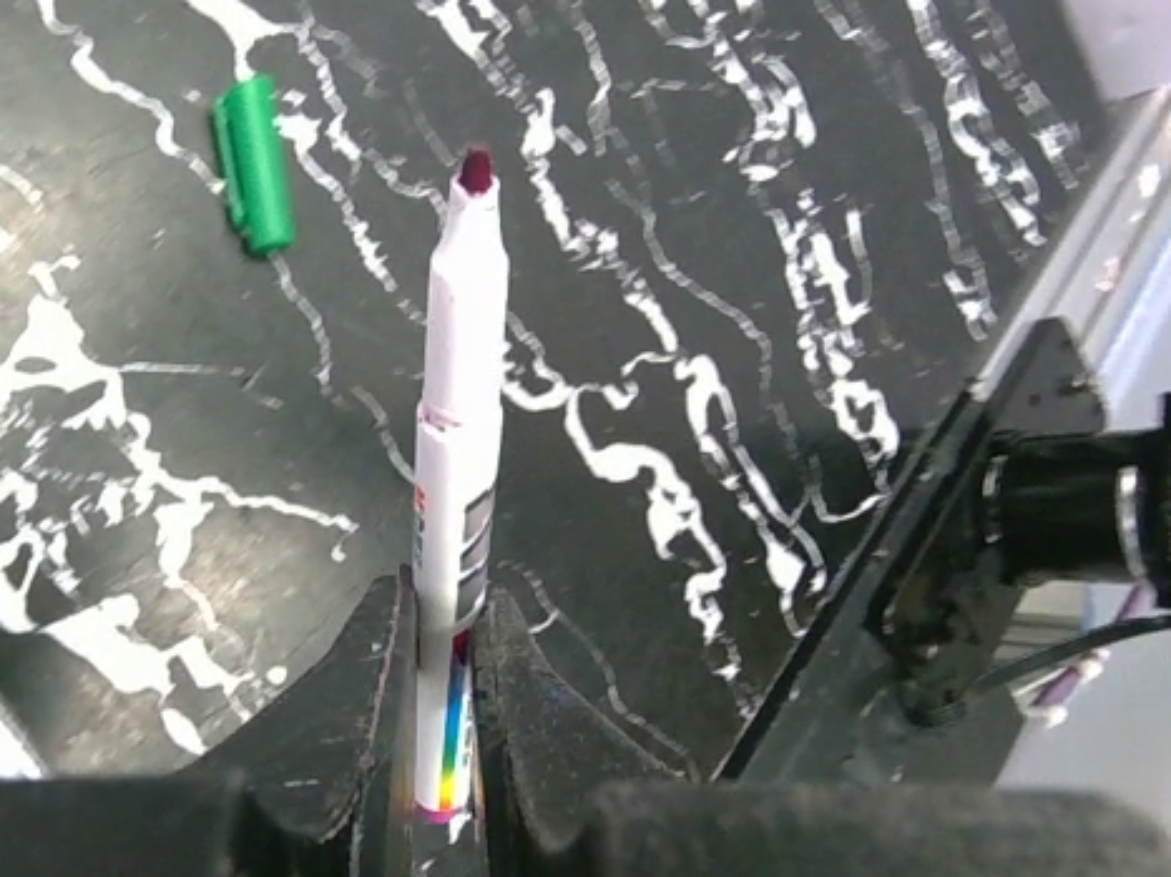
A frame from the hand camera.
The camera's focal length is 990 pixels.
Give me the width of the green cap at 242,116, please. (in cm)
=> 1.5 centimetres
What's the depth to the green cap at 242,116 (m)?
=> 0.241 metres
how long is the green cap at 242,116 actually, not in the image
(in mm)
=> 41 millimetres
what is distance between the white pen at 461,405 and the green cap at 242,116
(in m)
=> 0.165 metres
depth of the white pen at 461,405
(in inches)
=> 4.3 inches
